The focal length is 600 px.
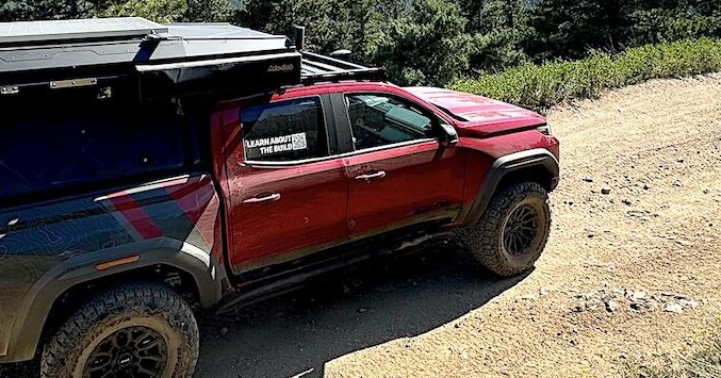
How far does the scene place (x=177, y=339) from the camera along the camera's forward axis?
3631 mm

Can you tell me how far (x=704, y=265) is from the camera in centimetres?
553

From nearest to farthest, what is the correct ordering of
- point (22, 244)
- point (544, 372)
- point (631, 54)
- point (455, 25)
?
1. point (22, 244)
2. point (544, 372)
3. point (631, 54)
4. point (455, 25)

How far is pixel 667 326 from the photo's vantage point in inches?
184

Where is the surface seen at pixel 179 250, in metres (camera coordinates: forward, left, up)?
(3.53, 1.09, -0.36)

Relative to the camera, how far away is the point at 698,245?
589 centimetres

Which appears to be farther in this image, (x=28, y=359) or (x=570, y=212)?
(x=570, y=212)

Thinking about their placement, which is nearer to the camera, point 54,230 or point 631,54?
point 54,230

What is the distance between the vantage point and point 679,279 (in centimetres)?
532

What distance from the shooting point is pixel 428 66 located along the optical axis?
26678 mm

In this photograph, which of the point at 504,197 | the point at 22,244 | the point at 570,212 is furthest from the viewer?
the point at 570,212

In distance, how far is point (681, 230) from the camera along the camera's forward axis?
6.19 m

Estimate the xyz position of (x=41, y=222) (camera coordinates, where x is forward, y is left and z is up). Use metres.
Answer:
(3.11, 1.72, -0.18)

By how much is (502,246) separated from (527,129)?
3.39ft

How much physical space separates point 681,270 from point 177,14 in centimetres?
2160

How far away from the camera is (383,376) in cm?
419

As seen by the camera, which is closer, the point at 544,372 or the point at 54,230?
the point at 54,230

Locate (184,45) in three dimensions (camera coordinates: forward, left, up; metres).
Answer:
(3.53, 1.09, 0.89)

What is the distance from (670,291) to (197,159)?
12.9 feet

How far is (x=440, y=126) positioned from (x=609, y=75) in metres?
8.22

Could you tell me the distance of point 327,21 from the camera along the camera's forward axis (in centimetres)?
4725

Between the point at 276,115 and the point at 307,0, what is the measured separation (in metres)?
38.7

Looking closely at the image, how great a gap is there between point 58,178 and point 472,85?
9.65 meters
